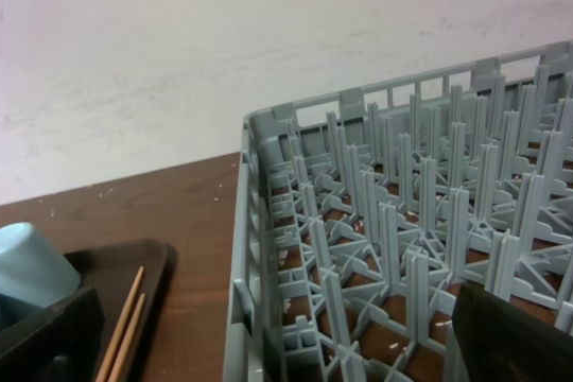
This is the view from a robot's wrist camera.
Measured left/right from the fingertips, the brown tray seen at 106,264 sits 20.6 cm left.
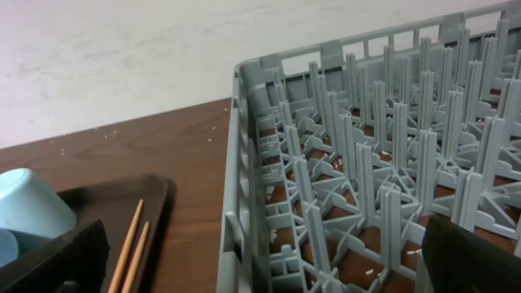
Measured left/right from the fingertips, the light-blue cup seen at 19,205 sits 26.2 cm left.
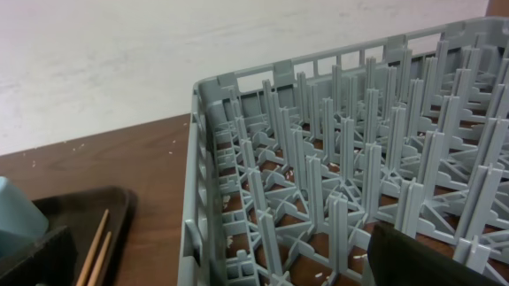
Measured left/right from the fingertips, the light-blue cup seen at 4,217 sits 25.6 cm left.
